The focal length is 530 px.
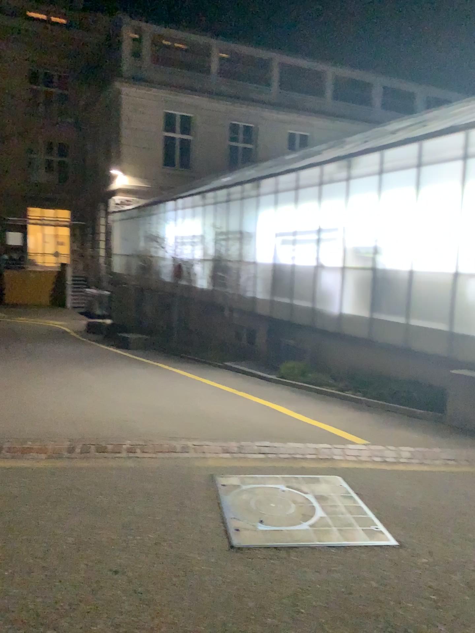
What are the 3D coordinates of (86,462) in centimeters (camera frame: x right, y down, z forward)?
(-124, 127, 435)

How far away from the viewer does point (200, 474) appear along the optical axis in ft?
14.0

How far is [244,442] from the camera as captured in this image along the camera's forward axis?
16.3 feet

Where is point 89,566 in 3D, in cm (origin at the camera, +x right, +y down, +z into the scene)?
(-82, 143, 293)

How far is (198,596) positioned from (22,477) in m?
1.94

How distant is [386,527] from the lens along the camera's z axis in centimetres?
359

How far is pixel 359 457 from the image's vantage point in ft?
15.9

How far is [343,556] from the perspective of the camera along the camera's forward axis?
317 centimetres

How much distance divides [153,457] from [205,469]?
0.50 meters

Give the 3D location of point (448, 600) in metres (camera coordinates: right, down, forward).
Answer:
(1.13, 1.55, 2.80)

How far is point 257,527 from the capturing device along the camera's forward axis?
3457mm

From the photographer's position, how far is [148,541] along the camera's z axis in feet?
10.5

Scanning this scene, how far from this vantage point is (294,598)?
9.02 ft

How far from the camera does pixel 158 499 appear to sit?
3787 millimetres
